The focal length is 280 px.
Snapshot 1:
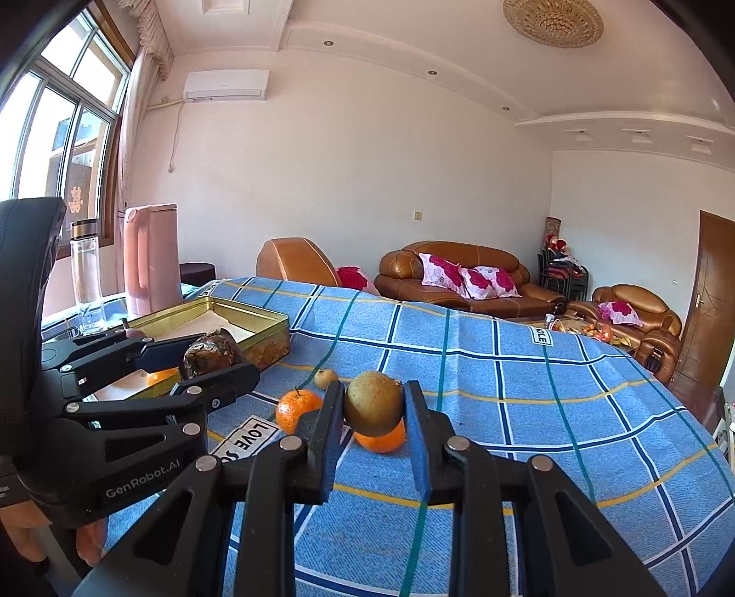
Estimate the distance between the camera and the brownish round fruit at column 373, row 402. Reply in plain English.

Estimated at 107 millimetres.

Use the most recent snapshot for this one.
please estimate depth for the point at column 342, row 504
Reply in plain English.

Maybe 168 millimetres.

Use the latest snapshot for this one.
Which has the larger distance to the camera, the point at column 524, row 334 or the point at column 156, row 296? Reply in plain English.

The point at column 156, row 296 is deeper.

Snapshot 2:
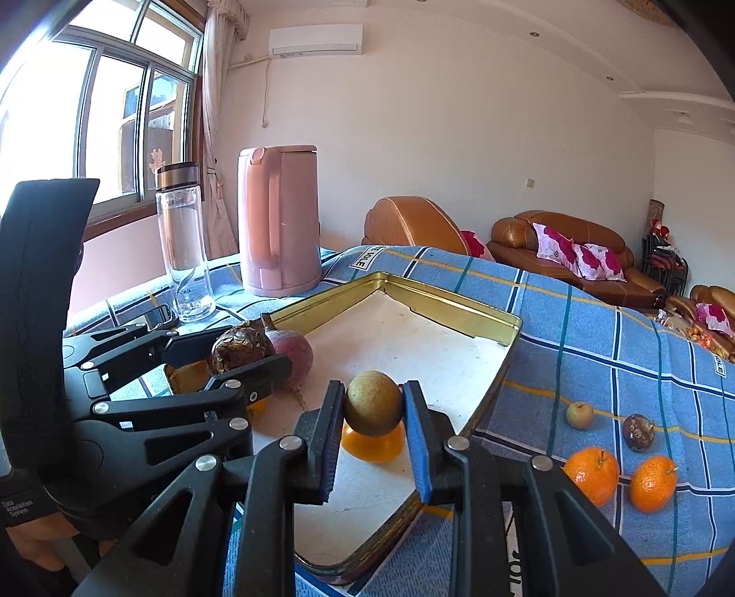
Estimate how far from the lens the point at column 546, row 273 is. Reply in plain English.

1747 millimetres, roughly.

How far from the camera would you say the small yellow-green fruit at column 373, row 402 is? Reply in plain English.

Roughly 107 millimetres.

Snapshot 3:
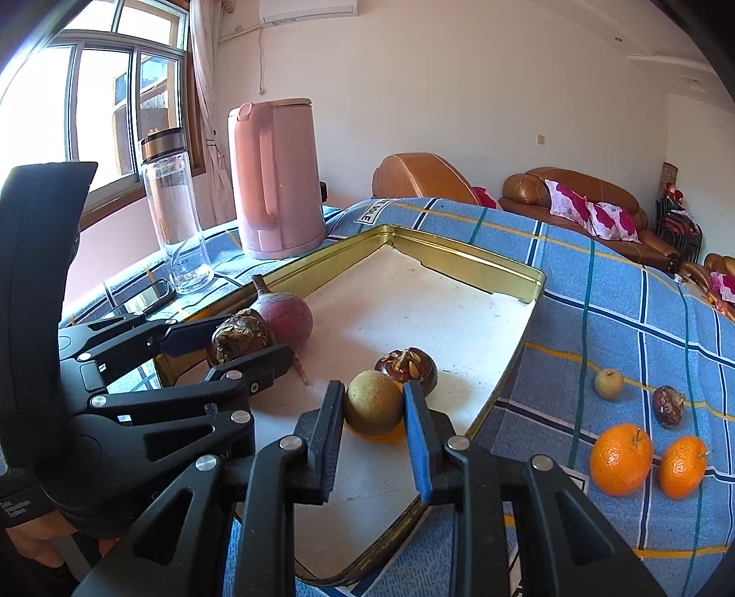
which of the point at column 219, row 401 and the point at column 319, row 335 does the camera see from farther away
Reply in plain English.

the point at column 319, row 335

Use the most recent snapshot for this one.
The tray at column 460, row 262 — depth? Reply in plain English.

About 289 millimetres from the camera.

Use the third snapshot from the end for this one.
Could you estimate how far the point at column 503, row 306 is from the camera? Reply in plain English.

It's about 2440 millimetres away.

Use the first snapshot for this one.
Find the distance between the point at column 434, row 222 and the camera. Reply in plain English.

2968 millimetres from the camera.

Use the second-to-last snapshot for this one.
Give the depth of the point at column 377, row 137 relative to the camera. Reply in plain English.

That's 2052 millimetres.

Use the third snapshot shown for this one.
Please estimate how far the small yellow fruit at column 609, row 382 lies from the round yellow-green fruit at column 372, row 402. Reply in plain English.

Estimated: 193 millimetres.

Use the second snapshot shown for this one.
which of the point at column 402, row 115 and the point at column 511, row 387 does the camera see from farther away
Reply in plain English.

The farther one is the point at column 402, row 115.

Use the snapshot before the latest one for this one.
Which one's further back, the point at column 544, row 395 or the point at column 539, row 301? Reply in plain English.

That would be the point at column 539, row 301.

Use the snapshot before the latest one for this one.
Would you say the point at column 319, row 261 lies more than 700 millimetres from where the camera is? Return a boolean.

false

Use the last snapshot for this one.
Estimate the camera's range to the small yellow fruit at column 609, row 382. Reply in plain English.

That's 157 millimetres.

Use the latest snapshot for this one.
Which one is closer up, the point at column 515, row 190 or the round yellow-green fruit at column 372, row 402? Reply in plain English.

The round yellow-green fruit at column 372, row 402 is closer to the camera.

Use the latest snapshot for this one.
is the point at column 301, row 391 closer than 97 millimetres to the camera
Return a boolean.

false

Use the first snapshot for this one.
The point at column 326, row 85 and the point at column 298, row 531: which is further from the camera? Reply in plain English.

The point at column 326, row 85 is the farther one.

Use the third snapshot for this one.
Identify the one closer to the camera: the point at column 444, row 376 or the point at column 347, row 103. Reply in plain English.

Looks like the point at column 444, row 376.

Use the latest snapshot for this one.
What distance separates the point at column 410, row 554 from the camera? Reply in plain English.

About 100 millimetres.

